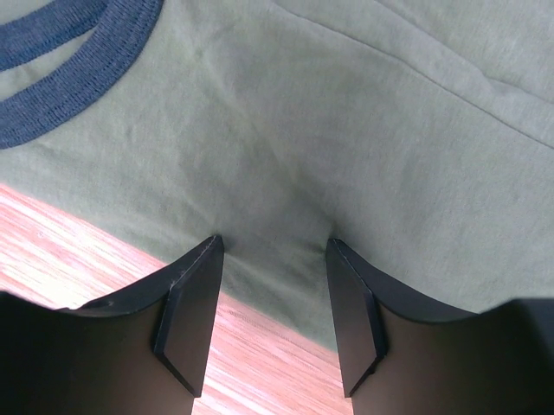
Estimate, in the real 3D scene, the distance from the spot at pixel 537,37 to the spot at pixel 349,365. 141 millimetres
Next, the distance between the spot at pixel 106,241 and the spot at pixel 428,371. 148 millimetres
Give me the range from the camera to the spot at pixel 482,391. 42 millimetres
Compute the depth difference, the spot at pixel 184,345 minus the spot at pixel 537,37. -37 millimetres
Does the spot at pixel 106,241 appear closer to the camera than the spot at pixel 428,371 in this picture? no
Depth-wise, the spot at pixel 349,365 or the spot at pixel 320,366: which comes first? the spot at pixel 349,365
